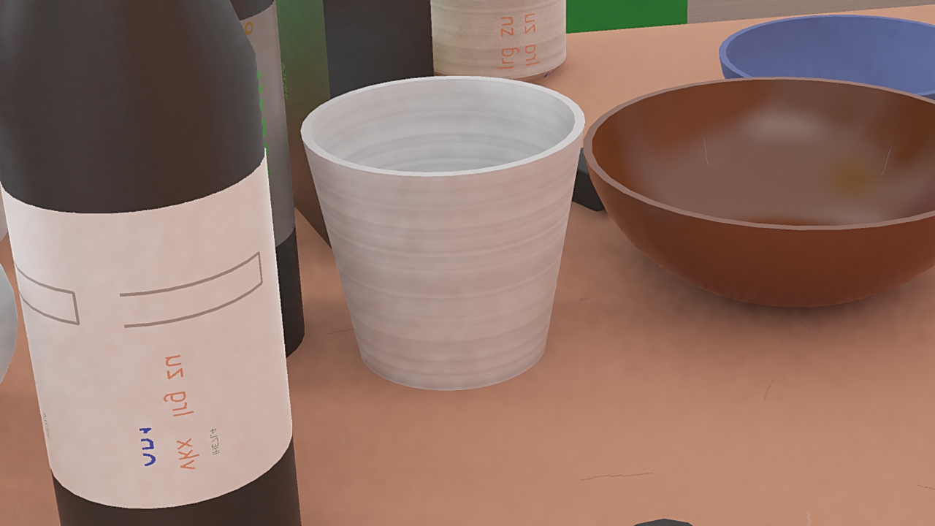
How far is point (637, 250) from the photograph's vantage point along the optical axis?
1.903 feet

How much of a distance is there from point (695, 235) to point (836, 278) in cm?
4.6

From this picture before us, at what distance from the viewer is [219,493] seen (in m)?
0.372

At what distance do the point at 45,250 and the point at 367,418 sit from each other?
156mm

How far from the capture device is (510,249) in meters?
0.468

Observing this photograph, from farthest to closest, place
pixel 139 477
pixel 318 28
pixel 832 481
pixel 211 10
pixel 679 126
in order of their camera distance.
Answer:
pixel 679 126 > pixel 318 28 > pixel 832 481 > pixel 139 477 > pixel 211 10

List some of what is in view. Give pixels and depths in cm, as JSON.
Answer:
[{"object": "bowl", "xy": [773, 179], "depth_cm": 60.2}]

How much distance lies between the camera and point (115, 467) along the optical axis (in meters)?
0.365

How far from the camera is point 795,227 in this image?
48.1 centimetres

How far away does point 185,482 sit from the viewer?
1.205 feet

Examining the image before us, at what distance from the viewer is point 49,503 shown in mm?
444

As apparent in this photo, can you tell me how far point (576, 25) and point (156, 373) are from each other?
2.519 metres

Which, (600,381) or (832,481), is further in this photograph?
(600,381)

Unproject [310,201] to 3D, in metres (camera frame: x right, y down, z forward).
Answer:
(-0.060, -0.023, 0.602)

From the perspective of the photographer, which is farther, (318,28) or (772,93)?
(772,93)

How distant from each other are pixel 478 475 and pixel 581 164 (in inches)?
7.86

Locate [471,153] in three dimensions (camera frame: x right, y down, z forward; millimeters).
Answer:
(1, -37, 529)

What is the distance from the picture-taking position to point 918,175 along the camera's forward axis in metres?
0.575
